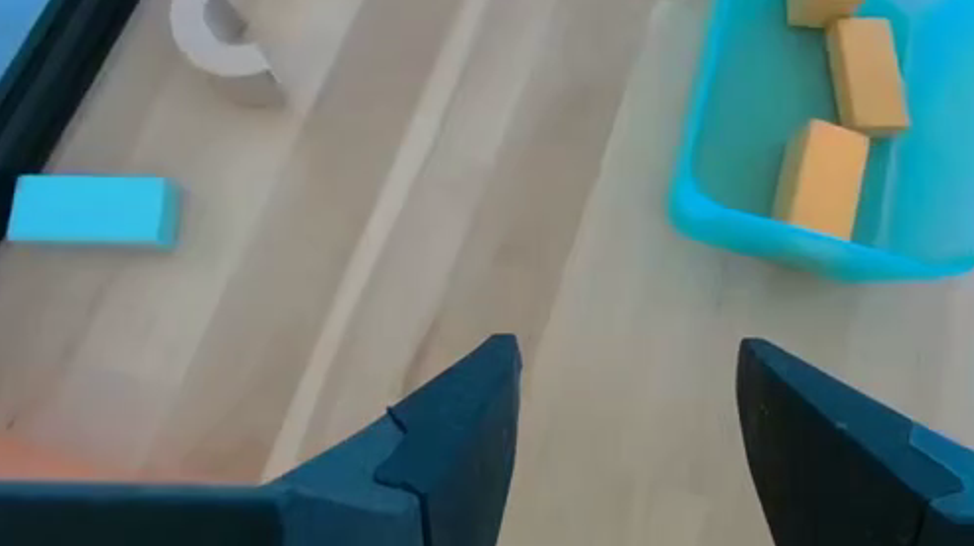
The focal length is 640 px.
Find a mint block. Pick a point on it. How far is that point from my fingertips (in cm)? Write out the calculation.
Where the fingertips would meet: at (630, 367), depth ≈ 11.0 cm
Mint block: at (93, 209), depth ≈ 27.6 cm
Ahead = object depth - fingertip depth = 27.6 - 11.0 = 16.6 cm
Right of the fingertips ≈ -21.9 cm
Down from the fingertips ≈ -3.9 cm
Total distance = √(ahead² + right² + down²) = √(16.6² + (-21.9)² + (-3.9)²) = 27.8 cm
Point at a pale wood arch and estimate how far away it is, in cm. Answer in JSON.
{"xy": [221, 34], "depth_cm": 29.9}
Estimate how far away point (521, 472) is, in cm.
28.1
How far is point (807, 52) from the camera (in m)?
0.348
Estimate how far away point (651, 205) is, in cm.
31.7
